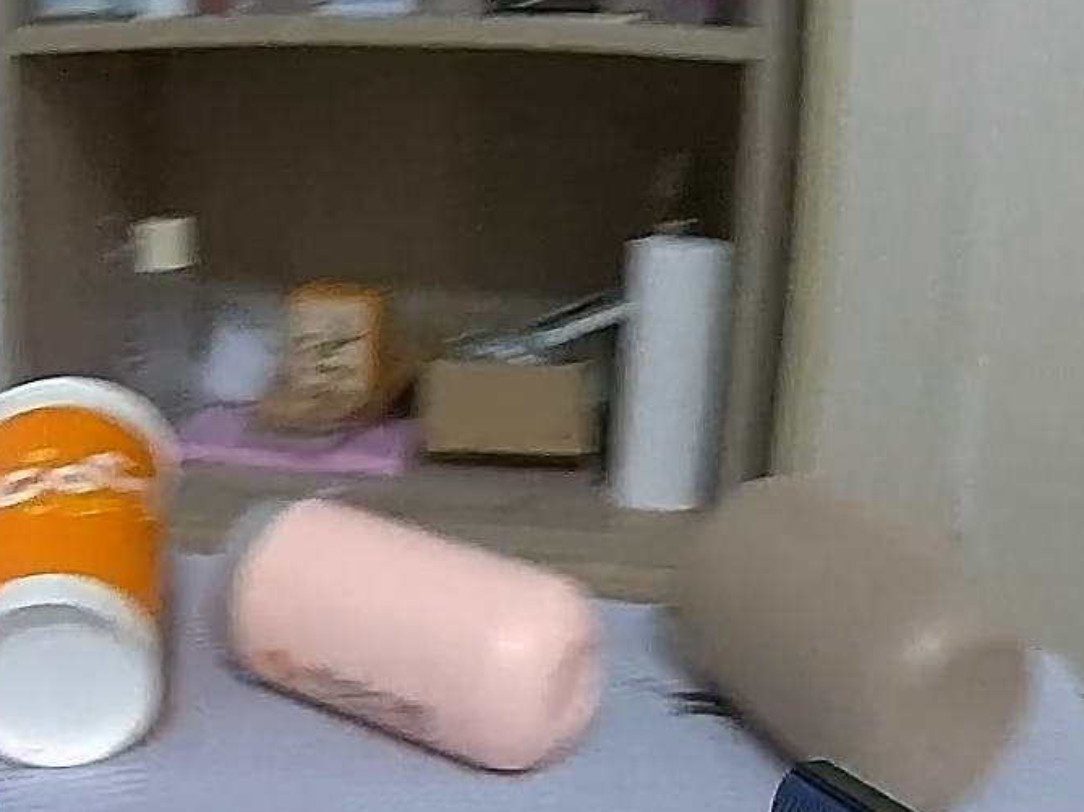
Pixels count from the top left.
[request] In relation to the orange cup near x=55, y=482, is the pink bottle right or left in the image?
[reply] right
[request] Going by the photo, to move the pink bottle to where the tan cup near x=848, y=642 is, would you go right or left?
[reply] right
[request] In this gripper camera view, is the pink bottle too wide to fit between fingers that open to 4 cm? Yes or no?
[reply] yes
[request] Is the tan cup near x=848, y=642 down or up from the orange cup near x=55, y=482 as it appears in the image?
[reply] down
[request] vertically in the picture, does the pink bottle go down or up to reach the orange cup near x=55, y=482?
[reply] up
